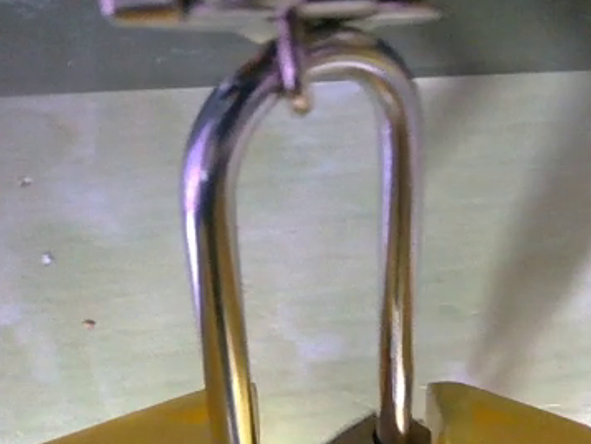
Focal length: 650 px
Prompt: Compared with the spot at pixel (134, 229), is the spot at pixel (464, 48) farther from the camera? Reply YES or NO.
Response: NO

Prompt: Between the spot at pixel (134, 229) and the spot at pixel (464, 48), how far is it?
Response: ~0.062 m

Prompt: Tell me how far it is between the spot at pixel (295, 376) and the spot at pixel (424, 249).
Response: Estimated: 0.030 m.

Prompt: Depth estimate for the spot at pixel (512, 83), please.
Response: 0.100 m, roughly.

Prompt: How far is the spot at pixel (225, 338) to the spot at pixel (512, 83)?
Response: Somewhere around 0.061 m.

